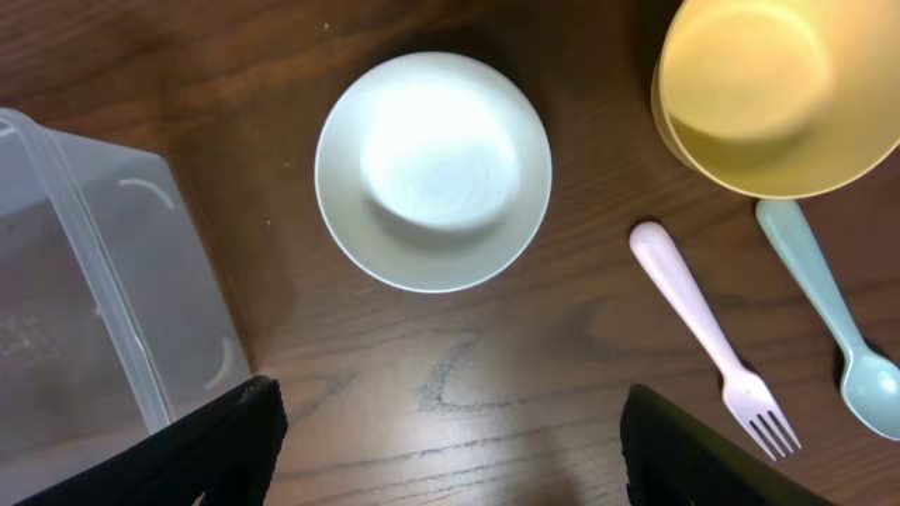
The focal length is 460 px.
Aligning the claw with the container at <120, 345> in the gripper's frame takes 146 mm to the left and 51 mm down.
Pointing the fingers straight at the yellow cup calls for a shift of 183 mm to the right and 54 mm up.
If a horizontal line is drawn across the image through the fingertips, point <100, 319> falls above it.
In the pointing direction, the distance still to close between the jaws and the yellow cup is 198 mm.
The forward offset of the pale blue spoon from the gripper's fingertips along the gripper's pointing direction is 140 mm.
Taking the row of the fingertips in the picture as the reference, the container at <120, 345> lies above it.
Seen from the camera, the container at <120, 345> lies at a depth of 202 mm.
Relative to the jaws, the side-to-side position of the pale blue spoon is 248 mm to the right.
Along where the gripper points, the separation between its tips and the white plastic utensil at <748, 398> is 141 mm.
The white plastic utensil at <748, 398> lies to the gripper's right.
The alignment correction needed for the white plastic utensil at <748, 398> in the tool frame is 182 mm to the right and 123 mm down.
